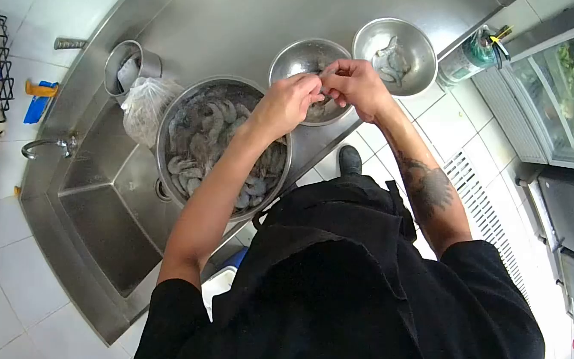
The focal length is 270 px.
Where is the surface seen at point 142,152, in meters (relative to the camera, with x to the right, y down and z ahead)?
(-0.662, -0.132, 1.080)

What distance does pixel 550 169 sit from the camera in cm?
98.6

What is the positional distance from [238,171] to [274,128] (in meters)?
0.08

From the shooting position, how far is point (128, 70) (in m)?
0.60

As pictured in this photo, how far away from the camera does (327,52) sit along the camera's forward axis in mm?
556

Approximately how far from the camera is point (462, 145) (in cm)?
128.9

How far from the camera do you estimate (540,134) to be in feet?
2.86

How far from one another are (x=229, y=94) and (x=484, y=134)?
4.917ft

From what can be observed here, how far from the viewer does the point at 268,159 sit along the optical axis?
54.4 cm

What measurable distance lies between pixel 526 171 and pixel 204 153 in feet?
5.67

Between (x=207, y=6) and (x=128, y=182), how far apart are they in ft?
2.79

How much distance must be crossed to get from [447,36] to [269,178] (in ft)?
1.92

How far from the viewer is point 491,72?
3.274ft

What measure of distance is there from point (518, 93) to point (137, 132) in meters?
1.59

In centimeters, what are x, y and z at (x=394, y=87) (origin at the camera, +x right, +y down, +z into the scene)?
(25.7, -22.6, 57.6)

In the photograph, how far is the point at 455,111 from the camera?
1.26m

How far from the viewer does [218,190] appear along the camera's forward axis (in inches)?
14.42

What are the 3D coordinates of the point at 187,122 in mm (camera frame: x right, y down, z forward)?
(-221, -128, 554)
